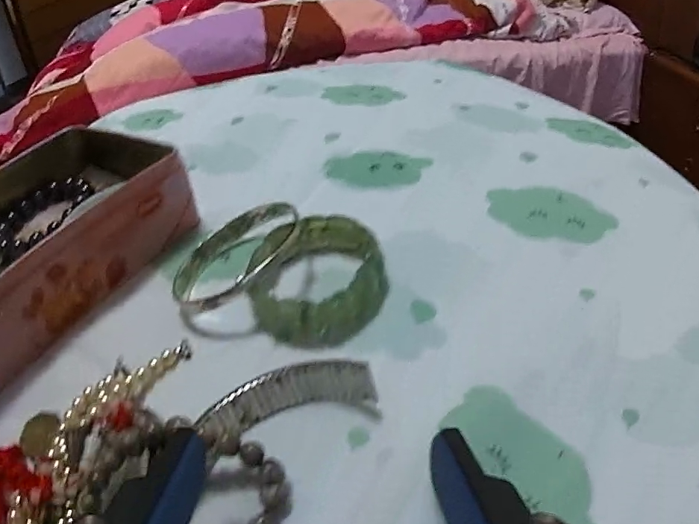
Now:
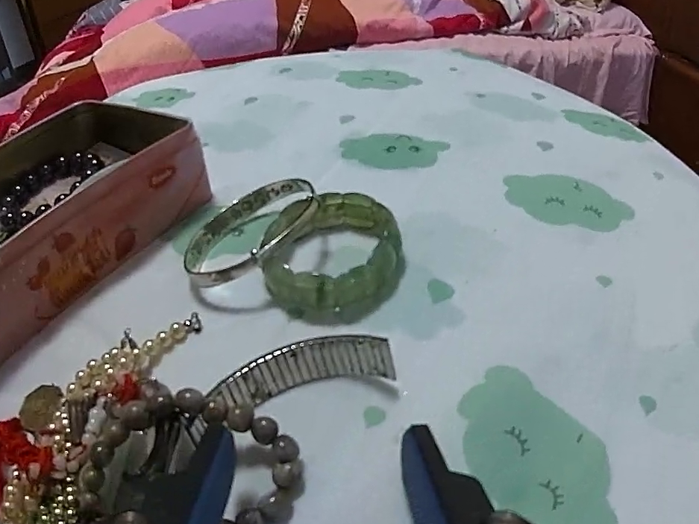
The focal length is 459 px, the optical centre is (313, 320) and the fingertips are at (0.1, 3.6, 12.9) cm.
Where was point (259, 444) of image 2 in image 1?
[246, 468]
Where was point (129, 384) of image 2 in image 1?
[122, 413]
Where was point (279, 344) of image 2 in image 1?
[264, 370]
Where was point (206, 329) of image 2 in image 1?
[195, 356]
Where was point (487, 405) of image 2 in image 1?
[470, 423]
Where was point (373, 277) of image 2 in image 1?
[356, 300]
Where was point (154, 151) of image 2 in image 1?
[141, 180]
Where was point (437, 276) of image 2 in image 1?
[420, 296]
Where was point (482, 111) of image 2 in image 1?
[466, 124]
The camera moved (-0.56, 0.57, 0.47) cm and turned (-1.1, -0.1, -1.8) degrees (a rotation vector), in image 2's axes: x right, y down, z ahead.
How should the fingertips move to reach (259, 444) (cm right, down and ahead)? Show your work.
Match in image 1: (246, 468)
Lens distortion: too large to triangulate
Depth by eye ≈ 14.3 cm
Right of the camera ≈ -1.8 cm
Down from the camera ≈ 4.0 cm
Offset = (right, down, depth) − fingertips = (-1.8, 4.0, 14.3) − (0.1, 3.6, 12.9) = (-1.9, 0.4, 1.4) cm
Would closing now pinch that exact spot? maybe
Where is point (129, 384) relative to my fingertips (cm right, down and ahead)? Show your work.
Match in image 1: (122, 413)
Lens distortion: too large to triangulate
Depth by eye ≈ 13.8 cm
Right of the camera ≈ -5.9 cm
Down from the camera ≈ 2.1 cm
Offset = (right, down, depth) − fingertips = (-5.9, 2.1, 13.8) − (0.1, 3.6, 12.9) = (-6.0, -1.5, 0.9) cm
Would closing now pinch that exact spot? no
